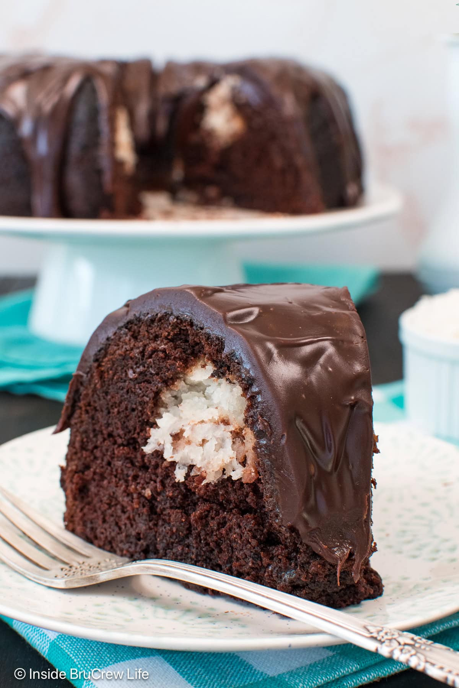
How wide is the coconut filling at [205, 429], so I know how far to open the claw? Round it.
Just about 3 cm.

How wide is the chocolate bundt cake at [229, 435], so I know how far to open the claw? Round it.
Just about 9 cm.

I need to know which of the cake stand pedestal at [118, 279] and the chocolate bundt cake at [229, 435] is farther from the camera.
The farther one is the cake stand pedestal.

